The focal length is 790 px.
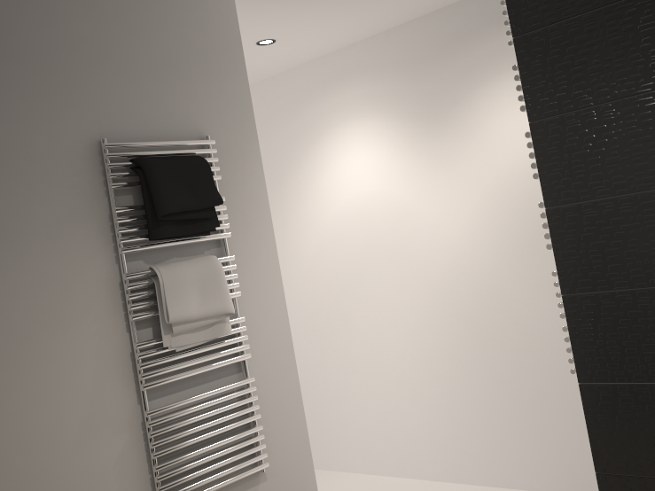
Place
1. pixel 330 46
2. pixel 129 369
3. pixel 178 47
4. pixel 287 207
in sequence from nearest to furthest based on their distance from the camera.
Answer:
pixel 129 369
pixel 178 47
pixel 330 46
pixel 287 207

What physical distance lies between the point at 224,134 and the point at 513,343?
1.88 metres

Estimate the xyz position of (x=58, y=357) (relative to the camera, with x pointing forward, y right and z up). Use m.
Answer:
(2.53, -0.85, -0.35)

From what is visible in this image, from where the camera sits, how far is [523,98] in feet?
8.36

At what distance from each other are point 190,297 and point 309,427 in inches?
102

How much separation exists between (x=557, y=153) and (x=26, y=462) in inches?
73.5

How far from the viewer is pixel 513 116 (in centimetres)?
384

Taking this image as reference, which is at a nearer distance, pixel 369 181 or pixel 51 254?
pixel 51 254

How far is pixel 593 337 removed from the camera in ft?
7.97

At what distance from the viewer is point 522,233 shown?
390 cm

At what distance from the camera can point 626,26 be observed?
222 centimetres

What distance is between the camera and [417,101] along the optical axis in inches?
167

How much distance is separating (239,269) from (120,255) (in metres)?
0.53

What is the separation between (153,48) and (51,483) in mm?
1531

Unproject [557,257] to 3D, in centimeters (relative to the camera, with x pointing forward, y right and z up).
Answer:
(248, 73, -4)

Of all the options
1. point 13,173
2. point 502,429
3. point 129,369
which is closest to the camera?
point 13,173

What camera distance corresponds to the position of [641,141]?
7.35ft

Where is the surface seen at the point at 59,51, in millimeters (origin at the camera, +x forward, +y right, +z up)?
(2641, -903, 654)

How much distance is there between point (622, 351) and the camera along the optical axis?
237cm

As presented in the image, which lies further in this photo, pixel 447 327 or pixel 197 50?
pixel 447 327

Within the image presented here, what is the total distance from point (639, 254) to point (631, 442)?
0.57 meters

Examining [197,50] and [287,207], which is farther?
[287,207]

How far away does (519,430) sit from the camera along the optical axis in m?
4.06
